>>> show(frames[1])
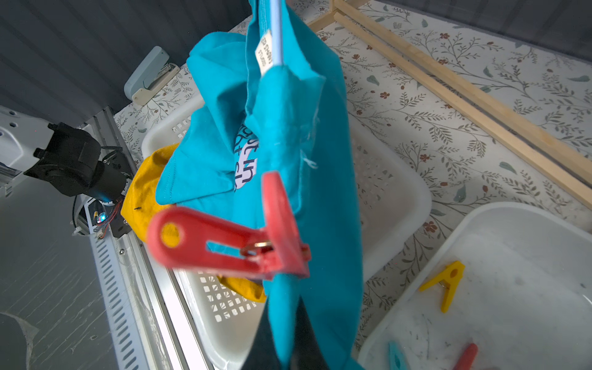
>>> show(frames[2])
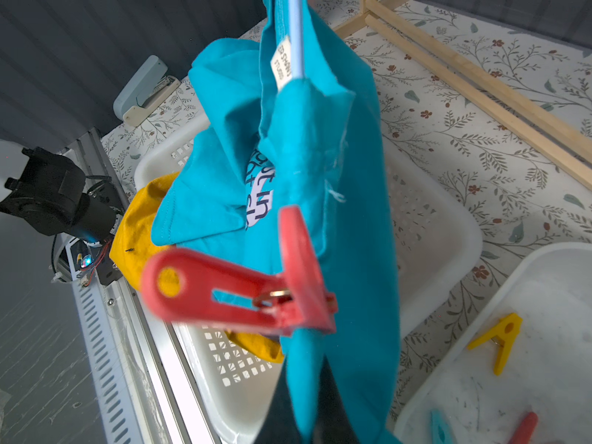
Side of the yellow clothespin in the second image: right.
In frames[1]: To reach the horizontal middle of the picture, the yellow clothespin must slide left.
